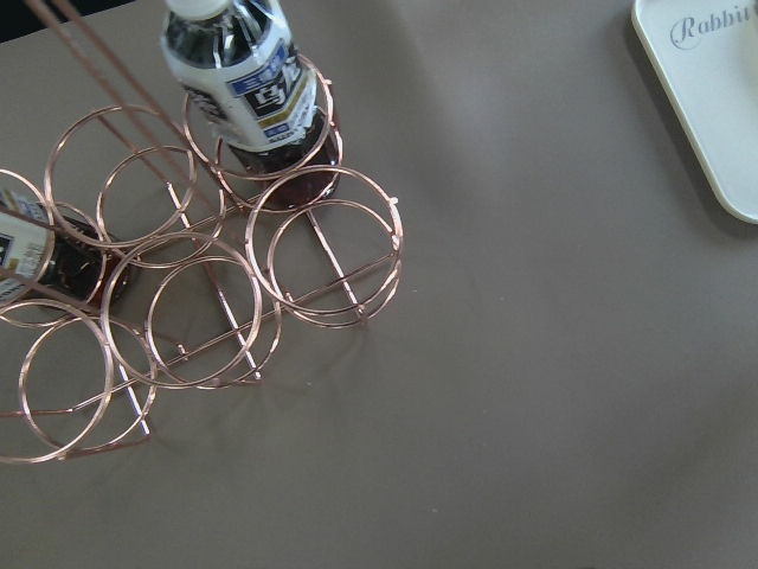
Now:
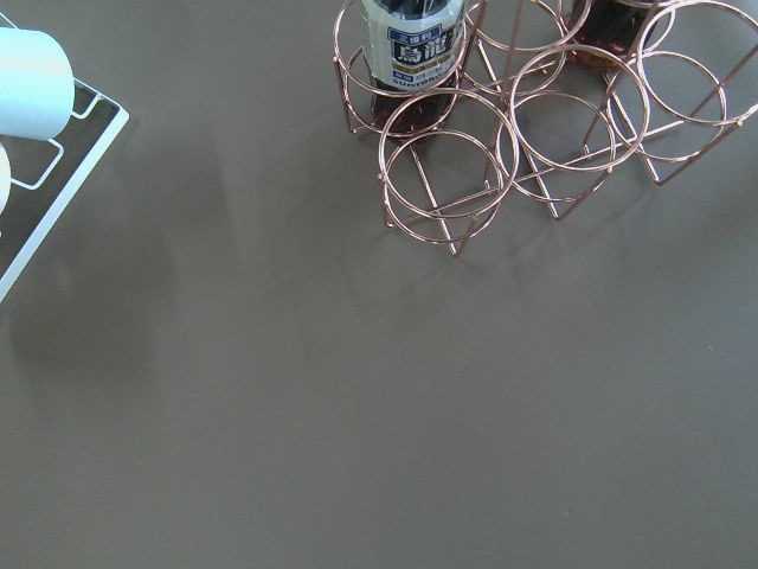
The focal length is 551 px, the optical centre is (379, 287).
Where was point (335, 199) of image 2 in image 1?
out of view
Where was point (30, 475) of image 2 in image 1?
out of view
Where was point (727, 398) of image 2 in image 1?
out of view
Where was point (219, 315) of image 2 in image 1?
out of view
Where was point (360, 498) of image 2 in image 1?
out of view
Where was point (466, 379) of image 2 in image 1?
out of view
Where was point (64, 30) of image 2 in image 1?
out of view
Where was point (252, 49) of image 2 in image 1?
out of view
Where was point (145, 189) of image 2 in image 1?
out of view
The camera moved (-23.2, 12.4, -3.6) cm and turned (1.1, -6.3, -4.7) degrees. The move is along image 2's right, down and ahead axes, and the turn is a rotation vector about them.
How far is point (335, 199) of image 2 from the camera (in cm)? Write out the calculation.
In image 1: out of view, so can't triangulate
Depth by eye ≈ 47.6 cm
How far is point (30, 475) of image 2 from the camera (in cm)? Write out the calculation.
In image 1: out of view, so can't triangulate
Depth by eye ≈ 45.1 cm
